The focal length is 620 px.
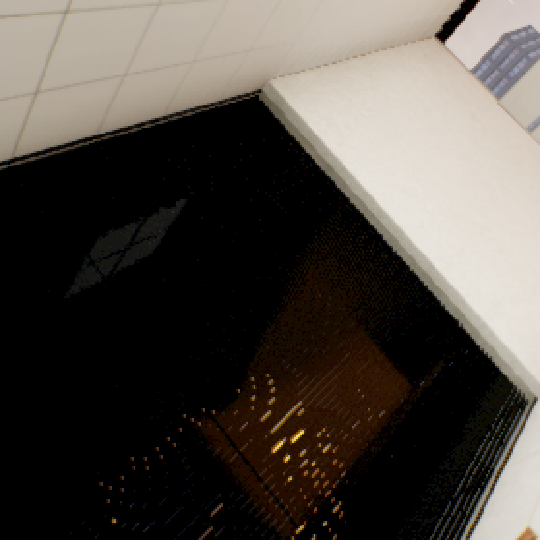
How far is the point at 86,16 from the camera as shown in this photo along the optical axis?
2732 mm

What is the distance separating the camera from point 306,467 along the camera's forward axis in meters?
3.33

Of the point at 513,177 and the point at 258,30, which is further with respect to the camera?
the point at 513,177

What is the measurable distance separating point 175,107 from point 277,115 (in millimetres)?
964

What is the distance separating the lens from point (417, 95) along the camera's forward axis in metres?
5.64

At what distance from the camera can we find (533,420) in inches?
157

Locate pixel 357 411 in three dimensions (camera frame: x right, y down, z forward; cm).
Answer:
(52, 76, 365)

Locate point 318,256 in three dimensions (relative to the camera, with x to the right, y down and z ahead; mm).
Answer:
(338, -118, 4118)

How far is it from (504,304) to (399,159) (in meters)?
1.40

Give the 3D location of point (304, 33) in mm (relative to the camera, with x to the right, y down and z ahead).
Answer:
(257, -1742, 4320)

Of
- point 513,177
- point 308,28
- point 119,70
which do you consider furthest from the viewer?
point 513,177

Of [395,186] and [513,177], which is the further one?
[513,177]

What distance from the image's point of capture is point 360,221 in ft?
14.8

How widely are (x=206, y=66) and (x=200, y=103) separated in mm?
418

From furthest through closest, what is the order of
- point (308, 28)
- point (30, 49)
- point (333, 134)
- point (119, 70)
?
1. point (333, 134)
2. point (308, 28)
3. point (119, 70)
4. point (30, 49)

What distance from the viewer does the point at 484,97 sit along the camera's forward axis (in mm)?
6373

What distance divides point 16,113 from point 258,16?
1510mm

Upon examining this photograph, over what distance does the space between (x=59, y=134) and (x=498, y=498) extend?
3093 mm

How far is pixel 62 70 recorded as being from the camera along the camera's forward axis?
2.97 metres

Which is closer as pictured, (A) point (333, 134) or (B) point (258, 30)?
(B) point (258, 30)

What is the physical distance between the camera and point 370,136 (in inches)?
192

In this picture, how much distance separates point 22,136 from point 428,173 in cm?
309

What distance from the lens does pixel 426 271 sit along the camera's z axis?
4428 millimetres
